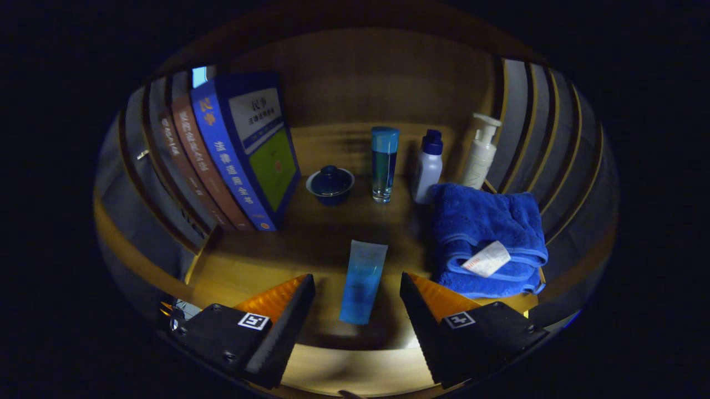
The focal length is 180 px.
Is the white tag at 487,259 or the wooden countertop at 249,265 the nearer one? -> the white tag
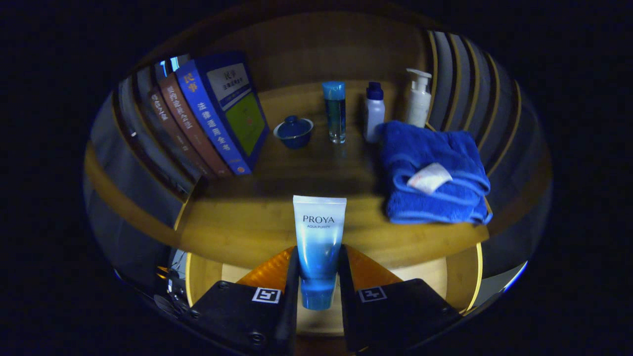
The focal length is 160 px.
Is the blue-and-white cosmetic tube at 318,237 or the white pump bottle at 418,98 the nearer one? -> the blue-and-white cosmetic tube
